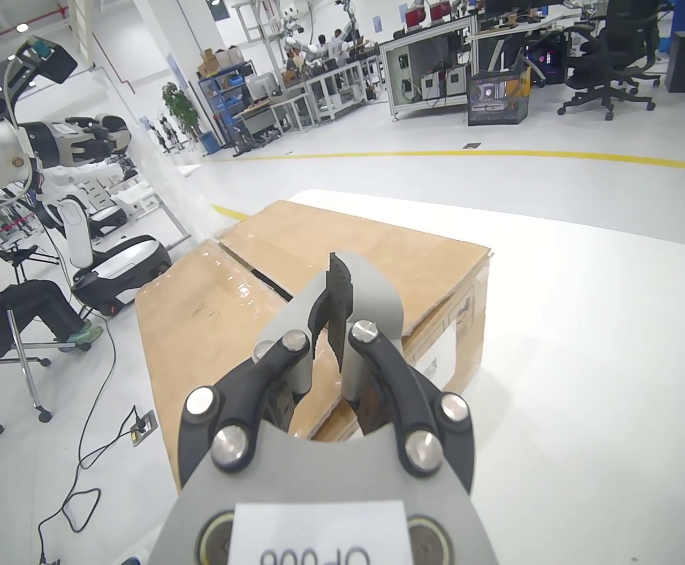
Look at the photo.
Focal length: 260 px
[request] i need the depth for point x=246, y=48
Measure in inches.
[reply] ~199.7 in.
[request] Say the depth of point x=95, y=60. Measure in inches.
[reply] ~185.3 in.
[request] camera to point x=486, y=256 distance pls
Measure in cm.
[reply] ~17.9 cm.
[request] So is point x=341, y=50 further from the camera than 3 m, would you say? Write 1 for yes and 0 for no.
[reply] 1
